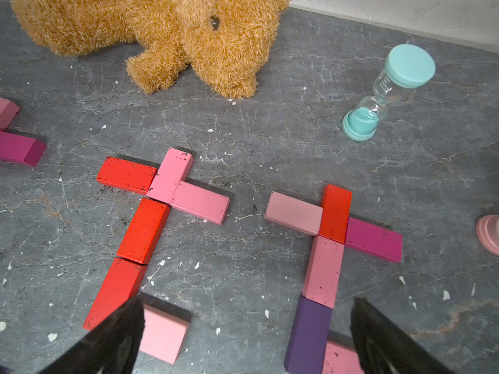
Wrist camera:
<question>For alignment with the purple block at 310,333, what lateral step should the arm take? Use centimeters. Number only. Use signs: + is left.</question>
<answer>-5.5</answer>
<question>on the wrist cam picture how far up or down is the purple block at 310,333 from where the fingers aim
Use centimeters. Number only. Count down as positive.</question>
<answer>11.4</answer>
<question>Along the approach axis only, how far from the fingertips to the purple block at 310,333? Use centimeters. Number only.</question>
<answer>5.6</answer>
